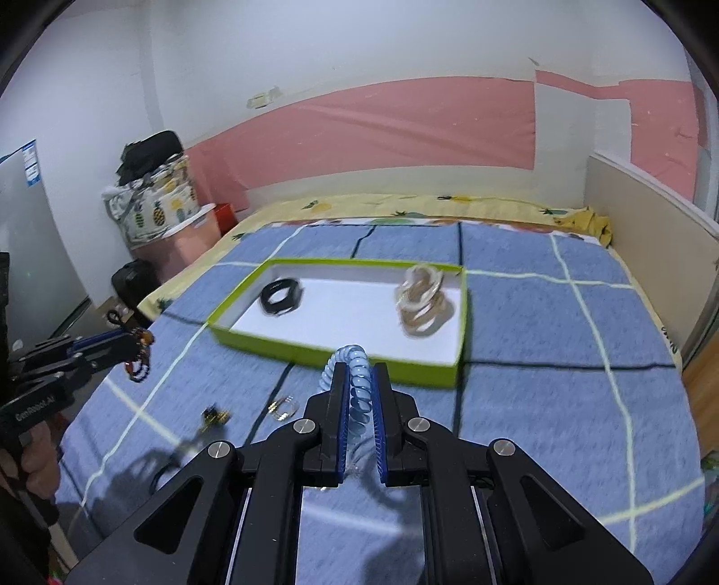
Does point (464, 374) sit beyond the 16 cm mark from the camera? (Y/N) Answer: Y
